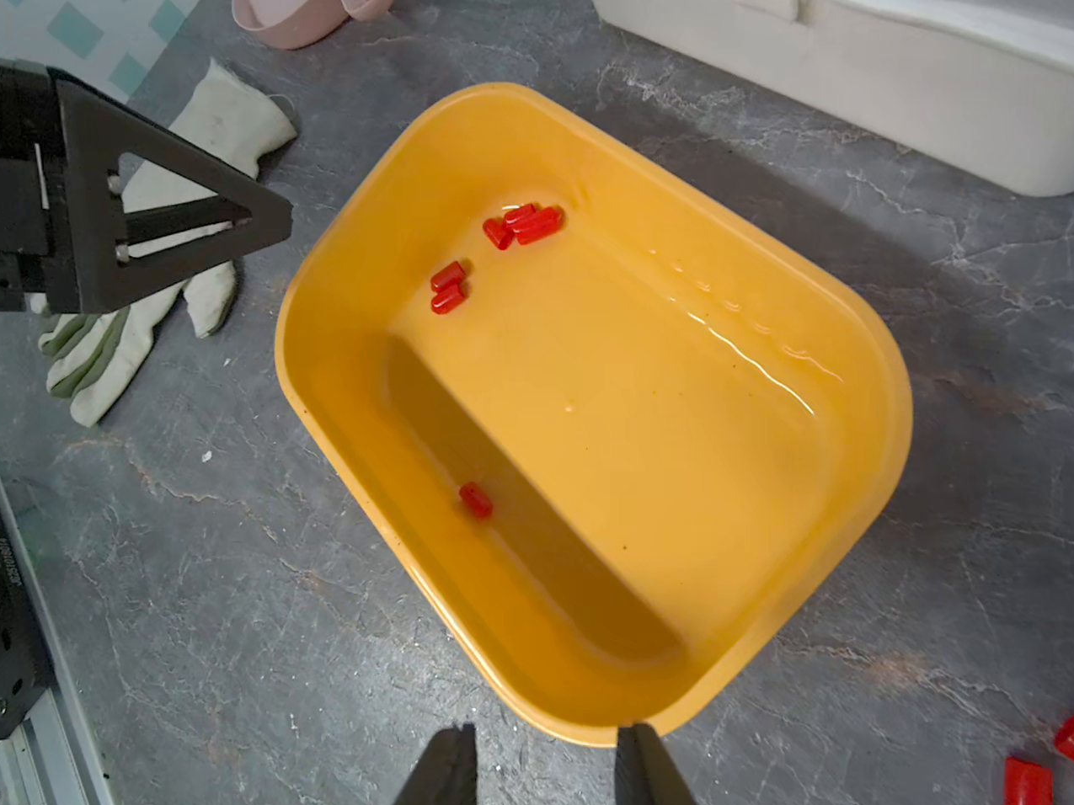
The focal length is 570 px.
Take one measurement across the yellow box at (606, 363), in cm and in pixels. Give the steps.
Physical span ≈ 16.2 cm
Opposite edges: (421, 589), (731, 213)
Apparent span = √((731 - 421)² + (589 - 213)²) = 487 px
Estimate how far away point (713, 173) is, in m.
0.27
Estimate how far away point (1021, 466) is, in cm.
20.2
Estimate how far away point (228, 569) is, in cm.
33.0
